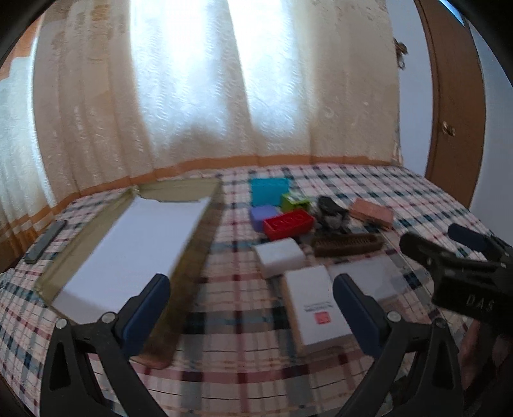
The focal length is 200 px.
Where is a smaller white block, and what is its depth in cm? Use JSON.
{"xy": [281, 257], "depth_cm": 20.1}
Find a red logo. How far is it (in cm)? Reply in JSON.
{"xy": [323, 318], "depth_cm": 13.1}
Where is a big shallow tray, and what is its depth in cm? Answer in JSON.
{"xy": [189, 257], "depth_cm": 18.1}
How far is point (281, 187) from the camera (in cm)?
31.0
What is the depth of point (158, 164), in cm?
46.5
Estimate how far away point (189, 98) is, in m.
0.411
